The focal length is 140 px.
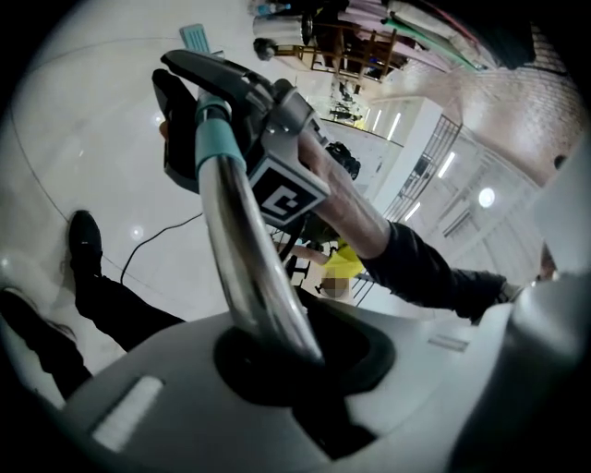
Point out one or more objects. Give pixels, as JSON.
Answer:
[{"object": "pole", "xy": [248, 259]}]

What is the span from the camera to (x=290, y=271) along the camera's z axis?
4.956ft

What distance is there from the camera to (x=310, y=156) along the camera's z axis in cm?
14.8

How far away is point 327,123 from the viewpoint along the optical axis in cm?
219.4

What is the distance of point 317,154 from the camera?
14.8cm

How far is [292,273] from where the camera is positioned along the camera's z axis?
1508 mm

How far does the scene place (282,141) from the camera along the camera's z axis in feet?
0.341

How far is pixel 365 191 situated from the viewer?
335.9cm

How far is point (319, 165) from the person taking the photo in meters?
0.151
